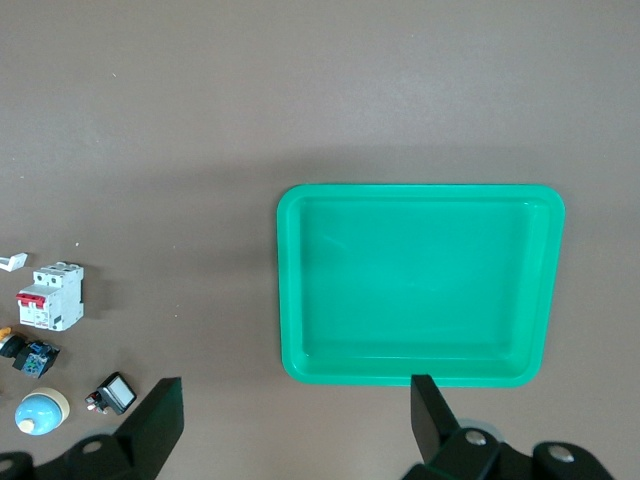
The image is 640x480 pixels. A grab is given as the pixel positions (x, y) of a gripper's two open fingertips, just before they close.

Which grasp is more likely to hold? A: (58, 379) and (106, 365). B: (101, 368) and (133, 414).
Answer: B

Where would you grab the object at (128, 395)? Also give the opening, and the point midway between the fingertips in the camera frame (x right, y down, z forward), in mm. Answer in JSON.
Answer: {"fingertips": [[99, 369], [135, 414]], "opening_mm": 86, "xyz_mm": [-295, 217, 553]}

